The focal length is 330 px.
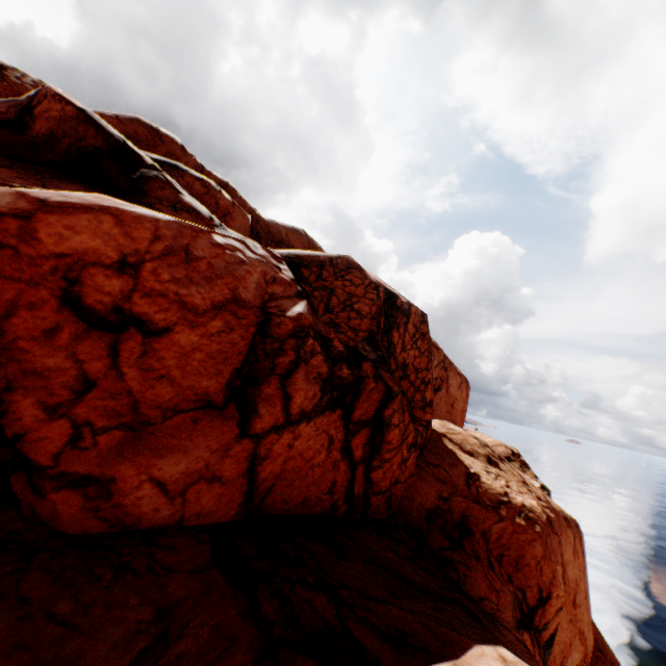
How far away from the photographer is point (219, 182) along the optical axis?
22.8 metres

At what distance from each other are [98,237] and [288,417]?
503 cm

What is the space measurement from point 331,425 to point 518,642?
247 inches

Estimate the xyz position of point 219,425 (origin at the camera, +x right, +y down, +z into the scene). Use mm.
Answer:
(-2315, 1871, 6766)

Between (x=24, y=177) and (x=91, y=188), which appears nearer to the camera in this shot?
(x=24, y=177)

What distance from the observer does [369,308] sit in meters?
10.8

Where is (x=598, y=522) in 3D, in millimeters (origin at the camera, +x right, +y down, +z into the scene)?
(55292, 39494, 69250)

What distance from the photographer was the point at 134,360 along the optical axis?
20.6 ft

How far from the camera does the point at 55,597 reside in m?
4.16

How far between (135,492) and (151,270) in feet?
12.9

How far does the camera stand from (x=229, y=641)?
421cm

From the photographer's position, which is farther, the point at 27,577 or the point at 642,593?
the point at 642,593

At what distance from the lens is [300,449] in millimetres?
7848

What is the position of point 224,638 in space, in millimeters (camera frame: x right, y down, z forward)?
(-1384, 3887, 4238)

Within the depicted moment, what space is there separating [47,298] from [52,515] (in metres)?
3.41

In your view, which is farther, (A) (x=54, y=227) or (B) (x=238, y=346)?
(B) (x=238, y=346)

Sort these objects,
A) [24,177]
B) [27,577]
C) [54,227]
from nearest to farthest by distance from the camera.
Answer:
[27,577], [54,227], [24,177]

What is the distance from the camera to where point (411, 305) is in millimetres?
13062

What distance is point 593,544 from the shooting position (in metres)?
55.8

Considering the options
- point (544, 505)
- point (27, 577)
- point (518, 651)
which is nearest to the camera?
point (27, 577)

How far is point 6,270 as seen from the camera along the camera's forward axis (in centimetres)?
509

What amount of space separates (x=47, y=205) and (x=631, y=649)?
51.4 m

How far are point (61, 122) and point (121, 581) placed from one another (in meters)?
16.6
